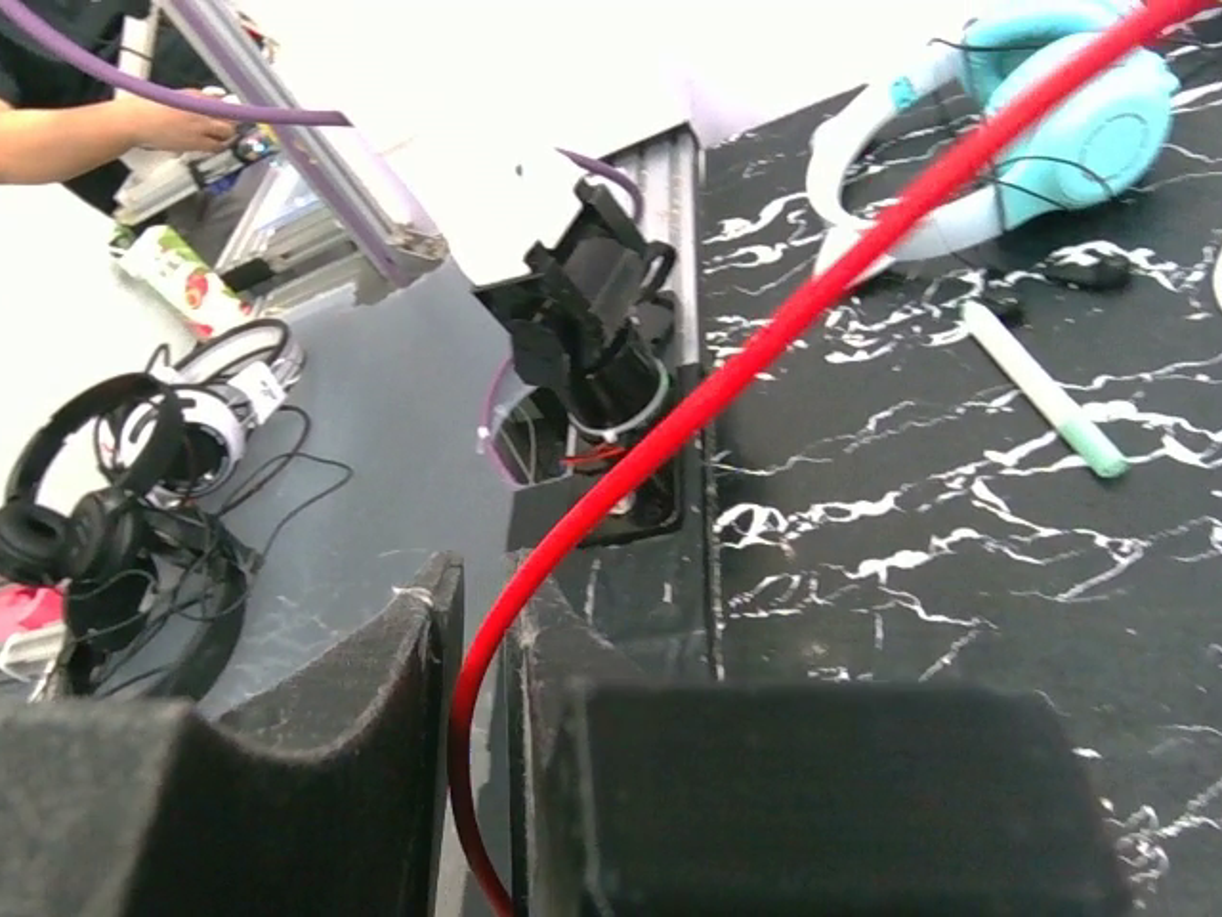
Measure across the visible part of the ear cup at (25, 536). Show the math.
True size: about 6.3 cm
Edges: (19, 584), (30, 503)
Size in pixels = sqrt((30 - 19)^2 + (584 - 503)^2) = 82 px
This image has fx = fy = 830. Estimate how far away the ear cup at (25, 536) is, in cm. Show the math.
Depth = focal length * true size / size in pixels = 830 * 6.3 / 82 = 63.8 cm
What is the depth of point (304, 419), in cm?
73.0
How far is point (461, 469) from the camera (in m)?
0.58
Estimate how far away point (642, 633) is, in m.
0.43
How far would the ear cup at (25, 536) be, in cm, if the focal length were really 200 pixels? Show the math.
Depth = focal length * true size / size in pixels = 200 * 6.3 / 82 = 15.4 cm
